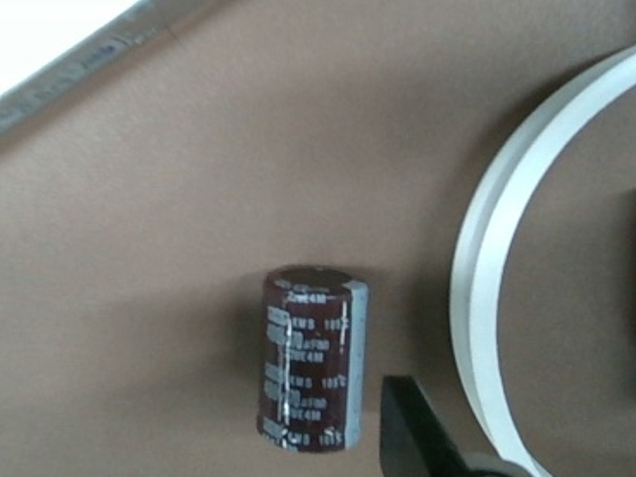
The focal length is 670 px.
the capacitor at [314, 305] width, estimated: 0.027 m
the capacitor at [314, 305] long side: 0.051 m
